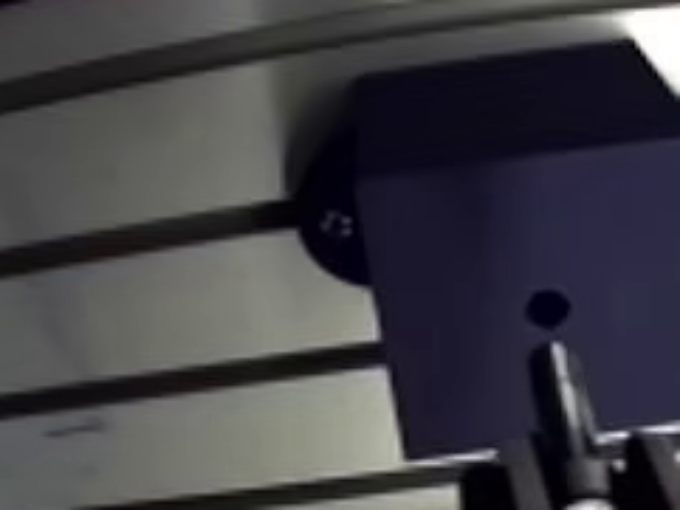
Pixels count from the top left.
distance camera to the dark blue cube block at column 514, row 198:
22 centimetres.
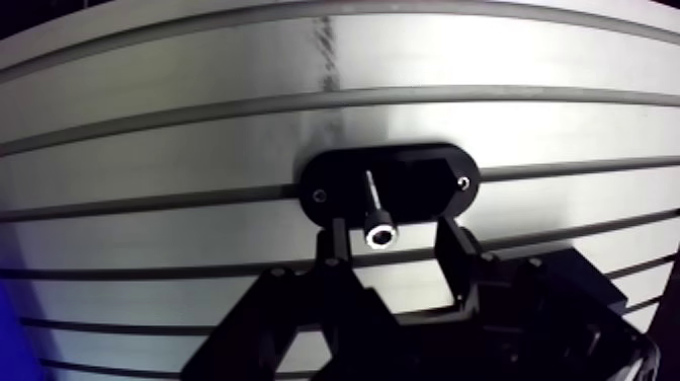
distance camera to the point at column 139, row 136:
21 centimetres.
